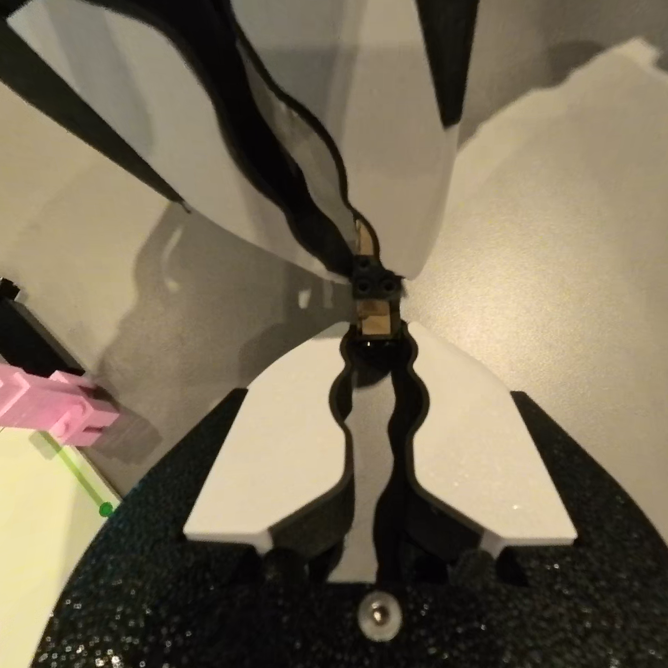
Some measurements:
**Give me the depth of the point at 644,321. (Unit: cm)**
12.8

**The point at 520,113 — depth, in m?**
0.169

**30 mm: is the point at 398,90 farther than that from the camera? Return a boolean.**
true

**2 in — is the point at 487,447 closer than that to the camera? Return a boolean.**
false

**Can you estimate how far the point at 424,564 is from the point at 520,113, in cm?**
19.2

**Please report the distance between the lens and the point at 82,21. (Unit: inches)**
2.8

